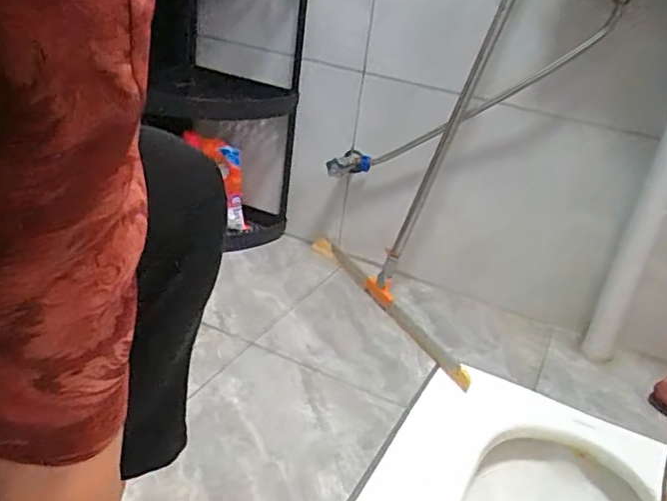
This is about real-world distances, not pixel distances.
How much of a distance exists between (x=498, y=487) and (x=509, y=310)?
0.31 metres

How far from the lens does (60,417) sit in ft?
0.97

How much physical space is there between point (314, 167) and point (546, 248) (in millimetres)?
445

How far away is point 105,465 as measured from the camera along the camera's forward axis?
0.34m

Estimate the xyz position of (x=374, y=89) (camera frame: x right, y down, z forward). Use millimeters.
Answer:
(71, -274, 1064)

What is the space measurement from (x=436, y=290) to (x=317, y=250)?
0.818ft

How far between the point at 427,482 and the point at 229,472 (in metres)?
0.29

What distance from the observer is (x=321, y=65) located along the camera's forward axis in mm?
1108

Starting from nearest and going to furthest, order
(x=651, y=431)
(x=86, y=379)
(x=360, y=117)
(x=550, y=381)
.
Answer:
(x=86, y=379) → (x=651, y=431) → (x=550, y=381) → (x=360, y=117)

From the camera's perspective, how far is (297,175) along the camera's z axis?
1.20 metres

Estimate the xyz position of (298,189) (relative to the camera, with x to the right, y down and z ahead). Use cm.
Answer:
(-6.9, -11.8, 120.8)

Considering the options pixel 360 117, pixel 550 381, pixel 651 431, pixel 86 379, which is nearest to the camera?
pixel 86 379

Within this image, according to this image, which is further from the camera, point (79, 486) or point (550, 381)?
point (550, 381)

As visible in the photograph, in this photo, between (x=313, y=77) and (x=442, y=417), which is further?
(x=313, y=77)

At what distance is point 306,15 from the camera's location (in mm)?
1085

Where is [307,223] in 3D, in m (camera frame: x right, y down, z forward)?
(-0.053, -0.054, 1.241)

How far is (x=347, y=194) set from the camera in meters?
1.21

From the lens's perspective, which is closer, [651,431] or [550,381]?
[651,431]

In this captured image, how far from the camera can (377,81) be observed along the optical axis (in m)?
1.06

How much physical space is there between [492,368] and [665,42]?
516 mm

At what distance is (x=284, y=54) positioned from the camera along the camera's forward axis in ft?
3.75

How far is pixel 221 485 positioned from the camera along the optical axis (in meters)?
0.69

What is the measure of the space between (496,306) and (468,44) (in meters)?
0.46
